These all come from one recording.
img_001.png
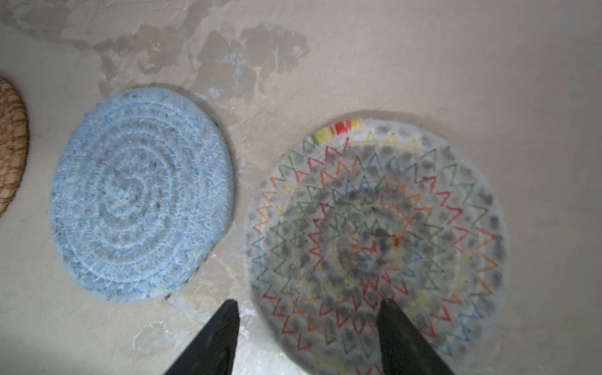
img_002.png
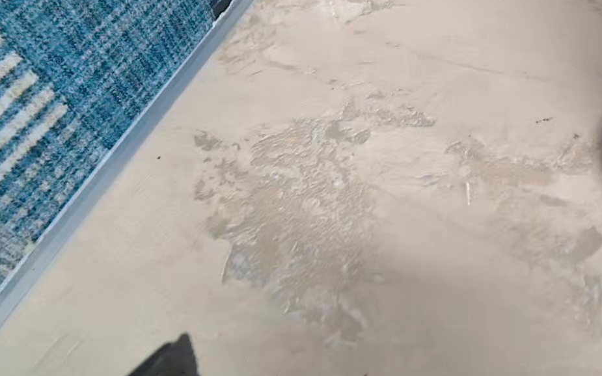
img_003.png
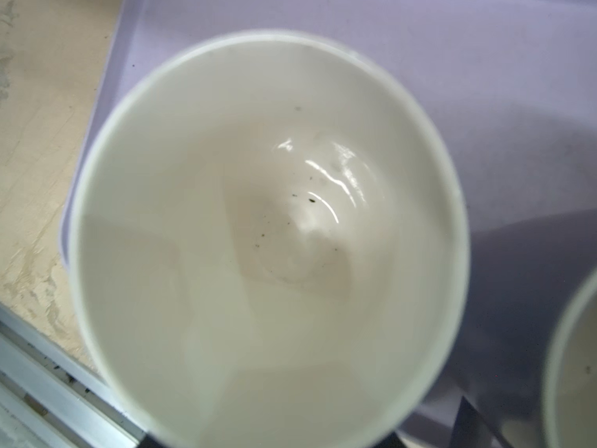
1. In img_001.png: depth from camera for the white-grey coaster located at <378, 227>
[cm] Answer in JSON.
{"result_cm": 10.1}
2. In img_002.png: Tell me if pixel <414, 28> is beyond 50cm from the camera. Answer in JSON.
{"result": false}
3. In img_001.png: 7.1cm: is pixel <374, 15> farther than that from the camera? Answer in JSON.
{"result": true}
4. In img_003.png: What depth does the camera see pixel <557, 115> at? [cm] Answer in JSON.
{"result_cm": 14.4}
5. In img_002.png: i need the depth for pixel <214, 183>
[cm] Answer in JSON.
{"result_cm": 24.7}
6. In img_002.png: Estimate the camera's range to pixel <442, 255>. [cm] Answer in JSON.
{"result_cm": 18.9}
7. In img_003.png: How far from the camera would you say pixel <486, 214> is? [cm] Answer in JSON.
{"result_cm": 14.5}
